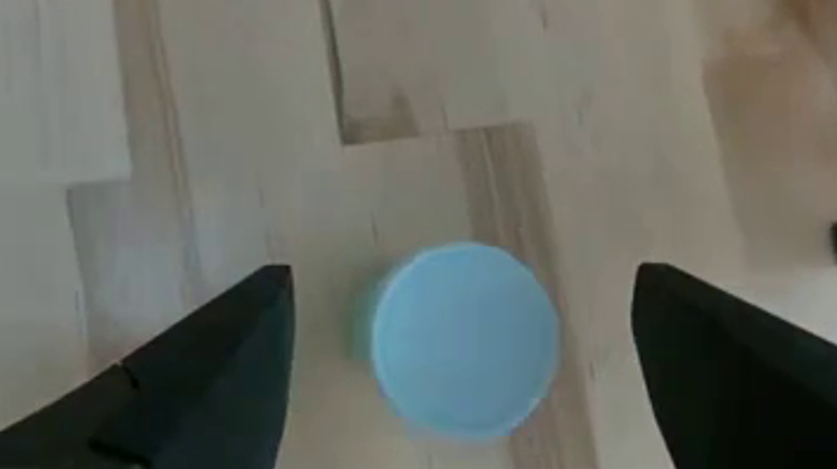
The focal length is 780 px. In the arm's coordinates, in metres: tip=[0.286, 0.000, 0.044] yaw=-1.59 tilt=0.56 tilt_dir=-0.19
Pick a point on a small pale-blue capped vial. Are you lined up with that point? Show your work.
Small pale-blue capped vial: at (463, 337)
Where the gripper would land: (484, 311)
Error right in the picture ≈ -0.004 m
Error up in the picture ≈ -0.004 m
Picture right, in the arm's axes = (cos(yaw), sin(yaw)) = (cos(-1.59), sin(-1.59)) = (-0.019, -1.000)
Picture up, in the arm's axes = (-sin(yaw), cos(yaw)) = (1.000, -0.019)
Move = error right · picture right + error up · picture up = -0.004 · (-0.019, -1.000) + (-0.004) · (1.000, -0.019) = (-0.004, 0.004) m
Goal = tip + move = (0.286, 0.000) + (-0.004, 0.004) = (0.282, 0.004) m
Distance to move = √((-0.004)² + 0.004²) = 0.006 m
Lined up (within 0.02 m)? 0.006 < 0.02, so yes
